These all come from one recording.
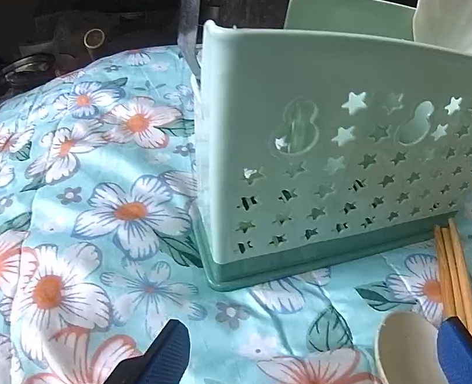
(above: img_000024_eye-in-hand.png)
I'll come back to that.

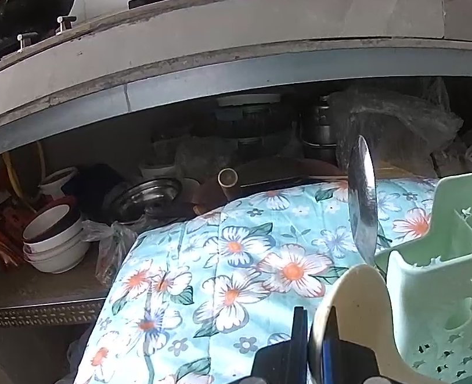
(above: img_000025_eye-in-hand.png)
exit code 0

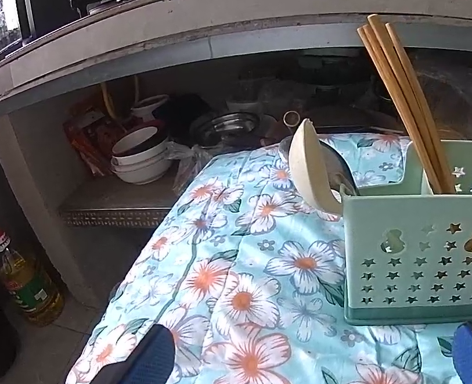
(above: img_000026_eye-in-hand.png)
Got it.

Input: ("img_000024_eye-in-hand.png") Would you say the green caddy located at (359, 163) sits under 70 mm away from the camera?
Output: no
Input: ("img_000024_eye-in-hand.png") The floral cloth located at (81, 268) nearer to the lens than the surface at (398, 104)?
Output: no
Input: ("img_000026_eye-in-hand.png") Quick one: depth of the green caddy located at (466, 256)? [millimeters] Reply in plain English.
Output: 203 mm from the camera.
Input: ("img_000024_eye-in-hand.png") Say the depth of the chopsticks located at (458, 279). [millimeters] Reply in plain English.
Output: Depth: 179 mm.
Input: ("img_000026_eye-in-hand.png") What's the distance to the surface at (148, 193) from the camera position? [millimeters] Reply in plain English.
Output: Looks like 833 mm.
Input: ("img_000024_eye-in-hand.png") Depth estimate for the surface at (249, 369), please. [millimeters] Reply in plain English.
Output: 147 mm.
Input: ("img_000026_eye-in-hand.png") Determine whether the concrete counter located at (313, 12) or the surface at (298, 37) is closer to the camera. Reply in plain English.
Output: The closer one is the concrete counter located at (313, 12).
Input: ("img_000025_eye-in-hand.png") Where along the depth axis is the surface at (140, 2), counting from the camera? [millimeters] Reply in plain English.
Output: 591 mm from the camera.
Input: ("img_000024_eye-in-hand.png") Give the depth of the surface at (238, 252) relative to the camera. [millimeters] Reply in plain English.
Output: Close to 178 mm.
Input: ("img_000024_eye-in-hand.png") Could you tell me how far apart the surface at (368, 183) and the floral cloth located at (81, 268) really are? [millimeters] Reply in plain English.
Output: It comes to 154 mm.
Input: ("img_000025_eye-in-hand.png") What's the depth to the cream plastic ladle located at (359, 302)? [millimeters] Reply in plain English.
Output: It's about 115 mm away.
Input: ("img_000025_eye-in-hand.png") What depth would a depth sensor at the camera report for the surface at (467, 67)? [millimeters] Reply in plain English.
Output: 373 mm.
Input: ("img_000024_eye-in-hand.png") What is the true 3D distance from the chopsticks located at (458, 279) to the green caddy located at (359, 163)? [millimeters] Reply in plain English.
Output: Roughly 104 mm in a straight line.
